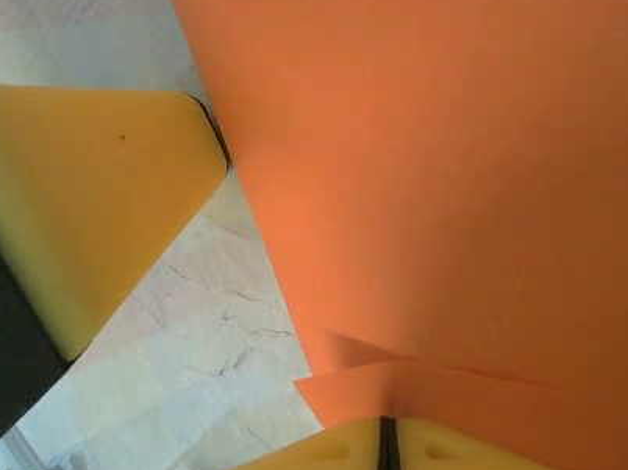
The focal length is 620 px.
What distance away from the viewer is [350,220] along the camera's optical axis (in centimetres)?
8.3

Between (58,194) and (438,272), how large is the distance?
47 millimetres

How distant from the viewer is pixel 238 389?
0.14m

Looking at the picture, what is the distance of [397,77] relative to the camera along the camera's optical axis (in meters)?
0.07

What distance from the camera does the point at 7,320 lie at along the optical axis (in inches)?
2.98

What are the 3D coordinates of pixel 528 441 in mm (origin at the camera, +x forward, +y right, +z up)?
(71, 25, -24)

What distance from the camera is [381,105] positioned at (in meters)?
0.07

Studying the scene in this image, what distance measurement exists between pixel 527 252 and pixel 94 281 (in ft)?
0.17

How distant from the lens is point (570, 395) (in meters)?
0.06

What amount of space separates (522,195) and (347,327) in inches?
1.61

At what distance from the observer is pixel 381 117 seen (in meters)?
0.07

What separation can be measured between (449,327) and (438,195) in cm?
1.7

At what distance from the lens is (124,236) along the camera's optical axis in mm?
84

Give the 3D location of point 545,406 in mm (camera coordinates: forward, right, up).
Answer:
(66, 26, -19)

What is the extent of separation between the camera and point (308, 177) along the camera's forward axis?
0.285 ft

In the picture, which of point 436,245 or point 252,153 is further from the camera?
point 252,153

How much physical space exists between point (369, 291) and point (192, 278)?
0.06m

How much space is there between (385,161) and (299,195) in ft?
0.07

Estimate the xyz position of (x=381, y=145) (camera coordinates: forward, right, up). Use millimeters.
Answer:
(73, 8, 11)

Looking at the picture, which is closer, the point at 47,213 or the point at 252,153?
the point at 47,213
